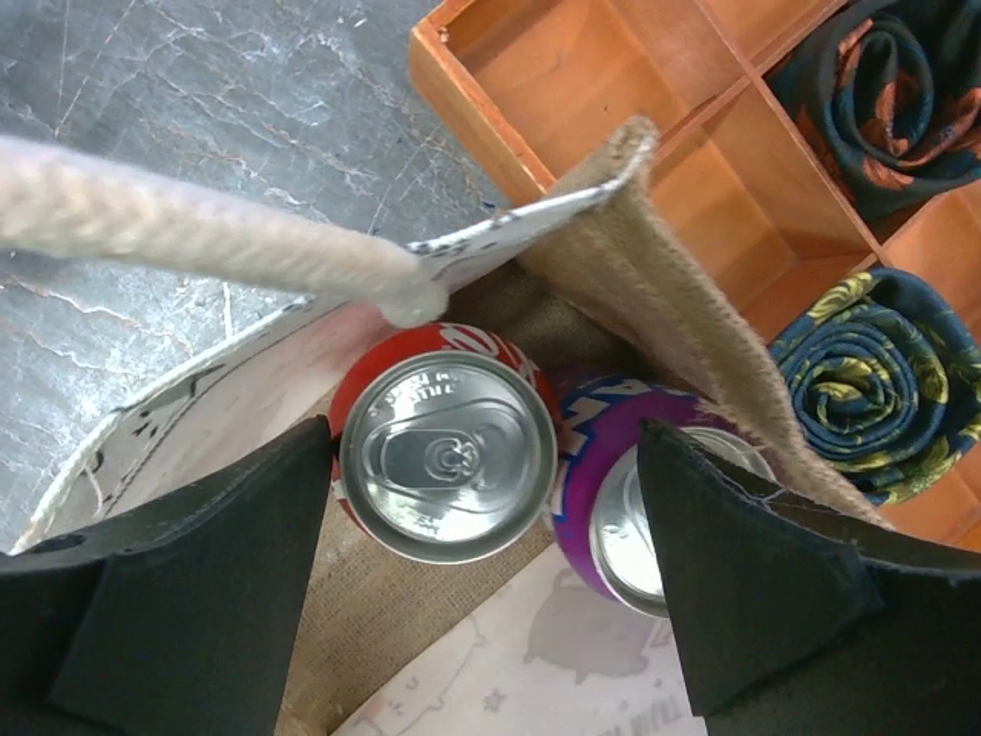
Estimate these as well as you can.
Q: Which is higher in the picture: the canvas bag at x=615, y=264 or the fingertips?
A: The canvas bag at x=615, y=264.
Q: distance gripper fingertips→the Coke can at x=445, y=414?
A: Roughly 1.2 cm.
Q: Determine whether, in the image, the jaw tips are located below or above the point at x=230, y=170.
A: Below.
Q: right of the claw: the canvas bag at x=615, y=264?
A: Yes.
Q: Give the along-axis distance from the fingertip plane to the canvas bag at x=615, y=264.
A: Roughly 1.9 cm.
